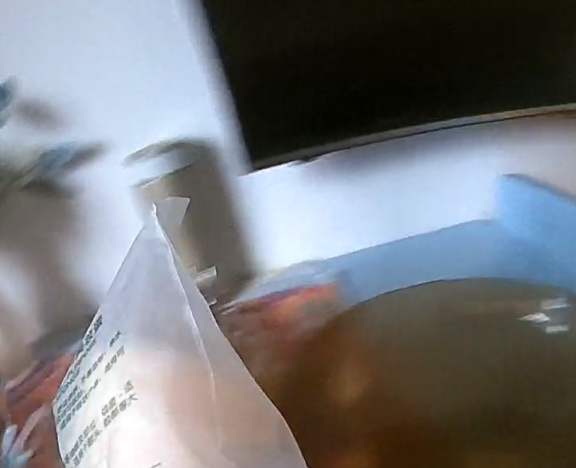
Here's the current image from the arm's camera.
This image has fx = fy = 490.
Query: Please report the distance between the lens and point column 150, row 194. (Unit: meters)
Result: About 0.525 meters
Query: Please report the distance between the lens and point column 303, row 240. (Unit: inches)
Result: About 24.9 inches
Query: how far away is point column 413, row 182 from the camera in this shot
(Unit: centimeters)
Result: About 63.2 centimeters
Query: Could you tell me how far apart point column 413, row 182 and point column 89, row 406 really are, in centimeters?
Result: About 58.9 centimeters
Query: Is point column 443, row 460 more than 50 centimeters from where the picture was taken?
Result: No
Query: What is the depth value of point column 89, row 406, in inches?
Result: About 3.6 inches
